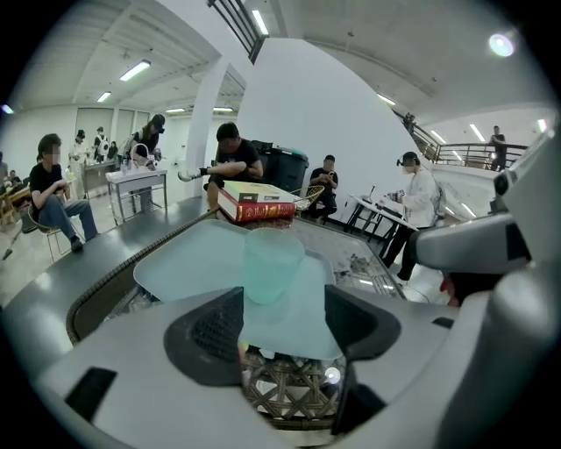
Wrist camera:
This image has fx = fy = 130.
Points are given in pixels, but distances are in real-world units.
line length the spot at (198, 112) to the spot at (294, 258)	248 cm
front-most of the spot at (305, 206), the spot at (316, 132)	The spot at (305, 206)
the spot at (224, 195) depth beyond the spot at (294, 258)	26 cm
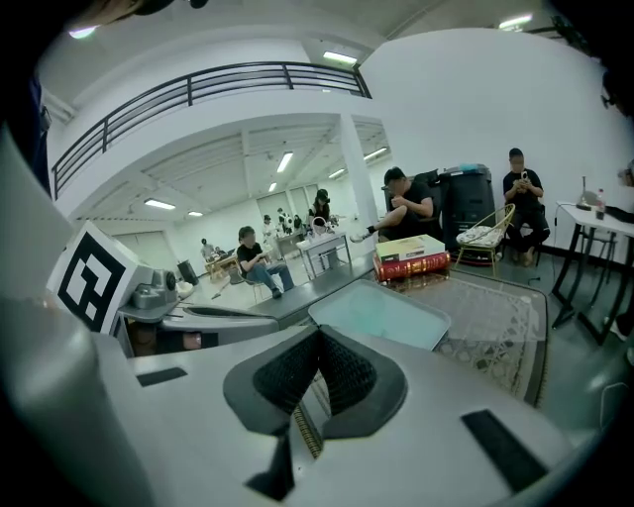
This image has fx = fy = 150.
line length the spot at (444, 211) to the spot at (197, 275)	696 cm
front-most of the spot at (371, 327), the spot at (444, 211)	The spot at (371, 327)
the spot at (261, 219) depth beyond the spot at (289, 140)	249 cm
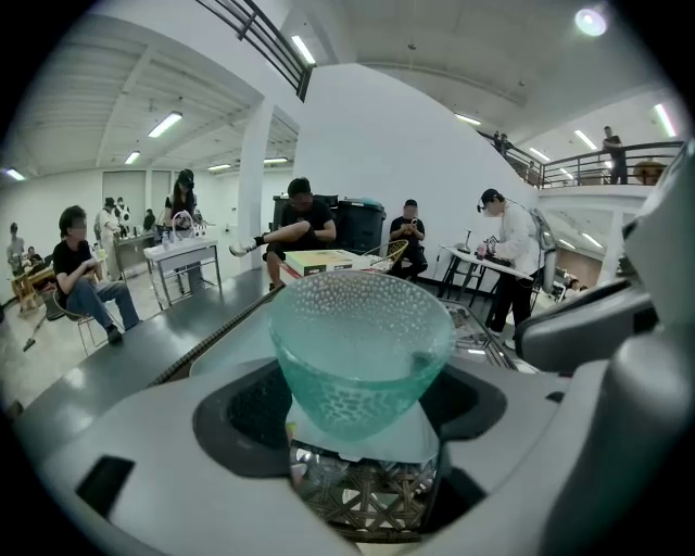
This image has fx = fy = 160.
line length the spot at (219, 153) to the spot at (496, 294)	677 cm
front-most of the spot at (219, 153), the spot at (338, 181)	The spot at (338, 181)
